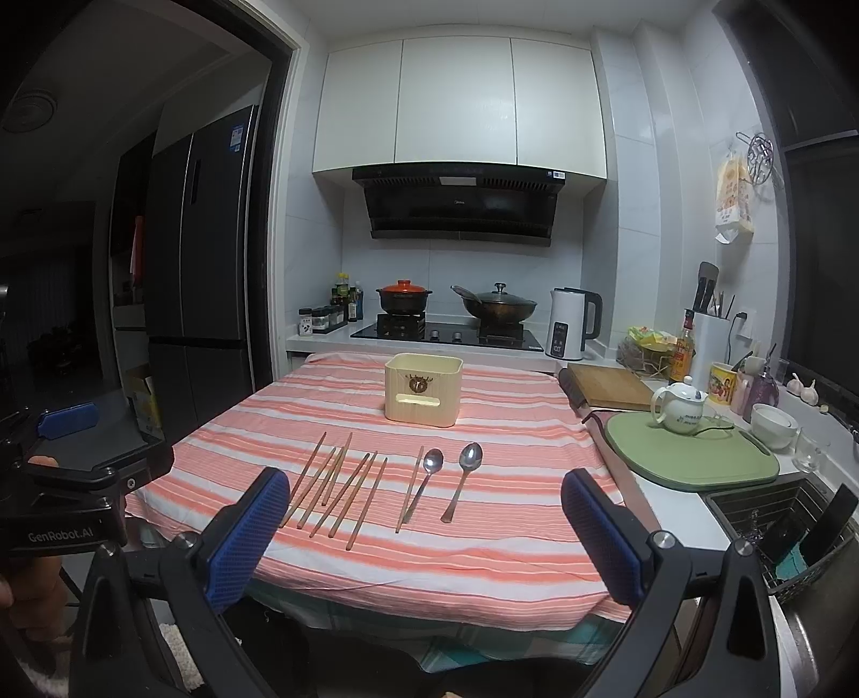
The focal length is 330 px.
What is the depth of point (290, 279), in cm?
122.6
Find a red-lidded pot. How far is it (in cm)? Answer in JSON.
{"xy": [401, 299], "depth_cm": 137.5}
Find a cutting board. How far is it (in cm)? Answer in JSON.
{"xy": [606, 386], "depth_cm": 77.0}
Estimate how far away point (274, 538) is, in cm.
36.6
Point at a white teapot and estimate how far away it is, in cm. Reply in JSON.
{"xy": [681, 413], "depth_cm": 49.2}
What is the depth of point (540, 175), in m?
1.090
